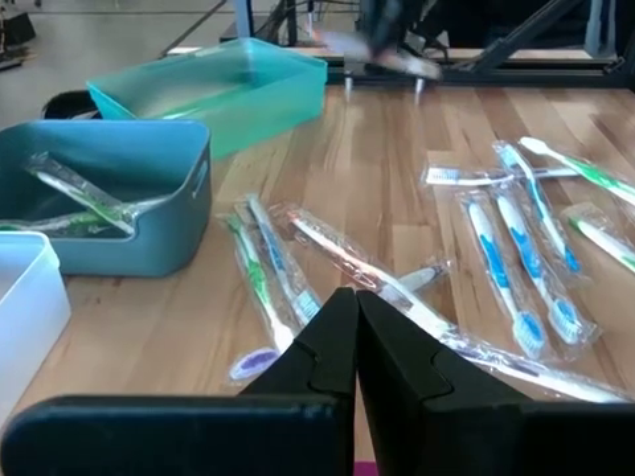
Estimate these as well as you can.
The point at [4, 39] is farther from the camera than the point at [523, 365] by 337.6 centimetres.
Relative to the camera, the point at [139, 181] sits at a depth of 43.1 centimetres.
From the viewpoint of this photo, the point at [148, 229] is 30.9 centimetres away.
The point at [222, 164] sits 49.3 centimetres from the camera.
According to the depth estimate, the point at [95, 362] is 29.0 centimetres from the camera.
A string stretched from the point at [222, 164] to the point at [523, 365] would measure 36.8 centimetres.
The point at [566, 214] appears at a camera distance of 40.3 centimetres.
